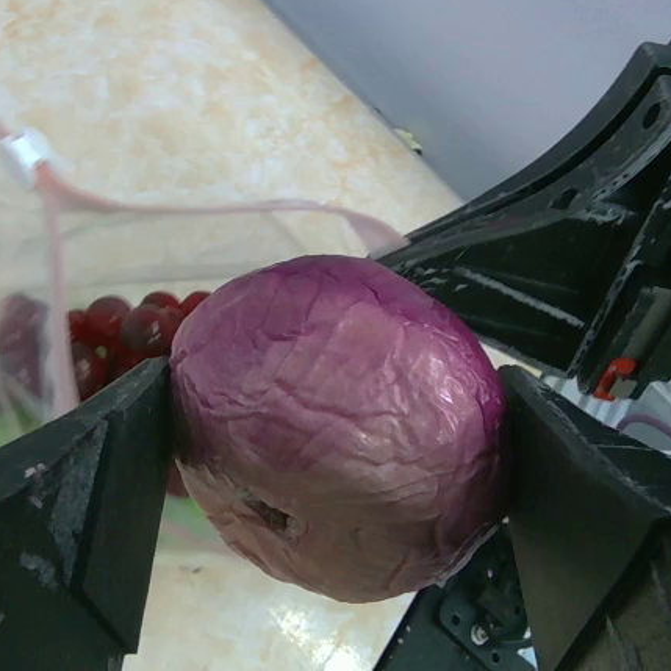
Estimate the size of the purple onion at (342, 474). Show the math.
Real span ~ 6.4 cm
Endpoints: (333, 256), (348, 601)
Span in the image = sqrt((348 - 333)**2 + (601 - 256)**2) = 345 px
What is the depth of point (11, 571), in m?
0.07
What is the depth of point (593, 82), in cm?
61.9
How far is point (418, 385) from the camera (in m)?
0.11
